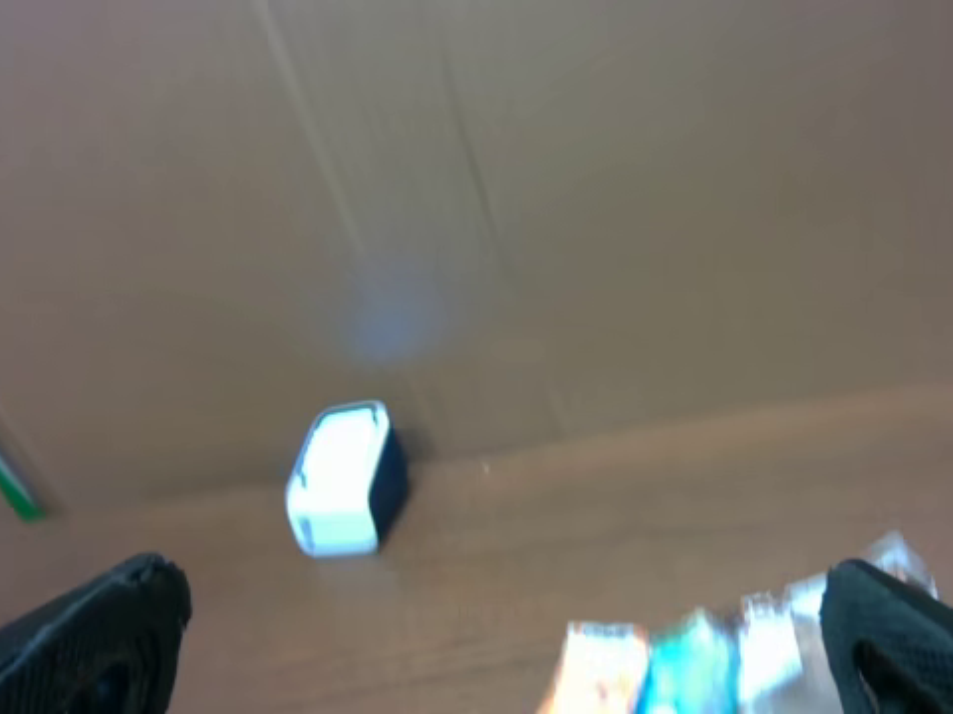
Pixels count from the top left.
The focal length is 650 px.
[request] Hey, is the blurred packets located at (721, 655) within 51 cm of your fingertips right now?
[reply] yes
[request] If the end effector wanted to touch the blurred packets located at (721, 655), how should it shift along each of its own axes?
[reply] 10.9 cm to the right, then 21.8 cm down, then 17.4 cm forward
